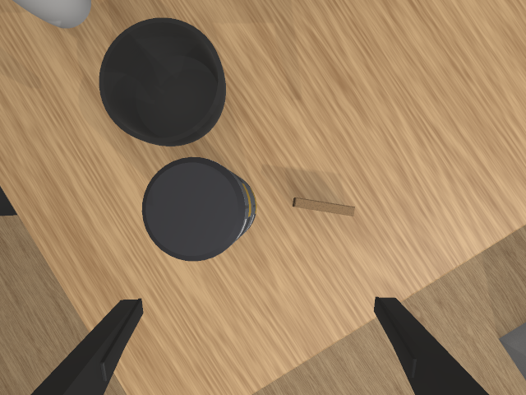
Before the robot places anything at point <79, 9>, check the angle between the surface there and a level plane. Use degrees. 82
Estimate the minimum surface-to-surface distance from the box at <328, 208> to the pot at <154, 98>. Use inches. 3.8
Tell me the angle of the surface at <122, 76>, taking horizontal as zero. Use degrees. 81
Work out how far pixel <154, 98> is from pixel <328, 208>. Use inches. 7.8
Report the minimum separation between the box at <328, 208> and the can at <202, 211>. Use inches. 1.4
